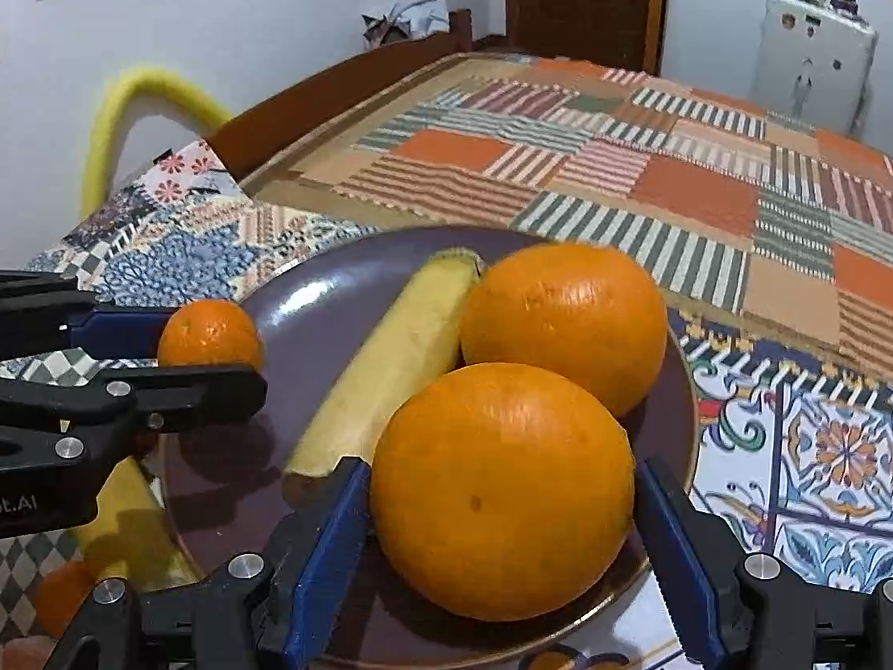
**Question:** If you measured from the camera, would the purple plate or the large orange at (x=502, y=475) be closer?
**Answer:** The large orange

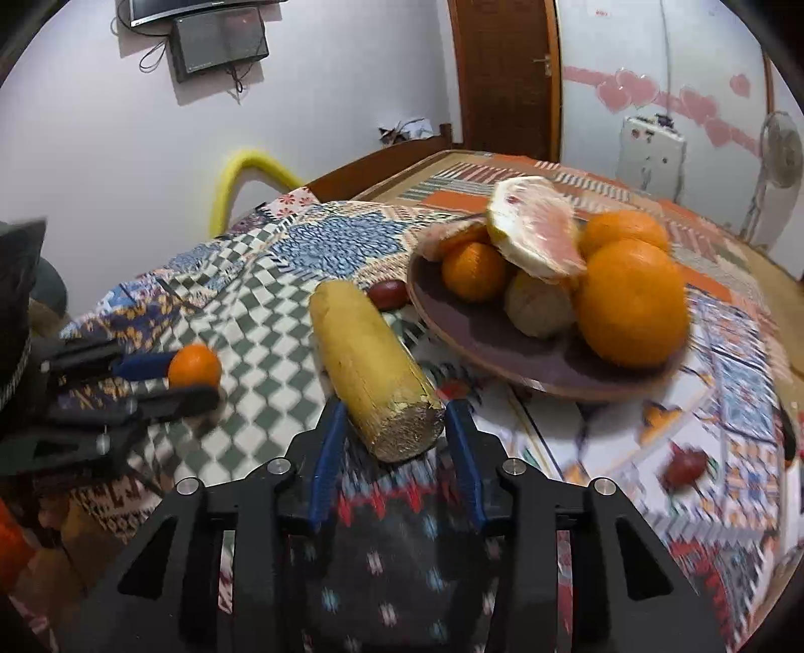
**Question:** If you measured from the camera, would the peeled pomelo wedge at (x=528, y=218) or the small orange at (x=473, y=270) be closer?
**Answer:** The peeled pomelo wedge

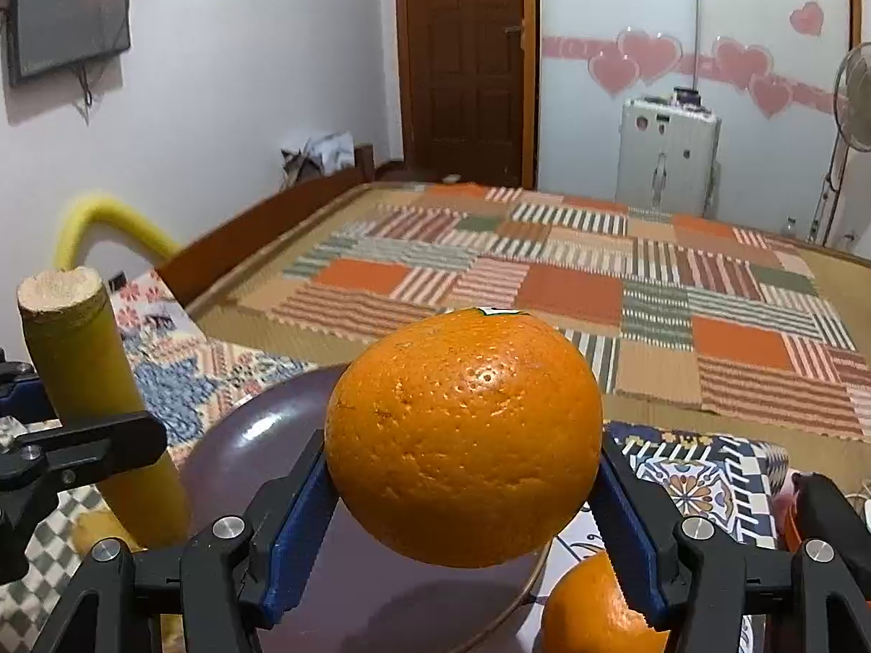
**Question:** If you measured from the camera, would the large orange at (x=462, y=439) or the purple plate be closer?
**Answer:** The large orange

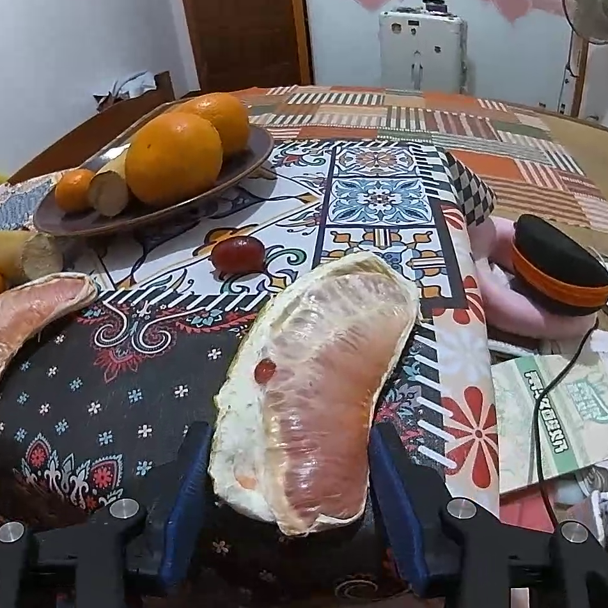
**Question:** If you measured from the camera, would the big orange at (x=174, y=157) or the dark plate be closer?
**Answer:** The big orange

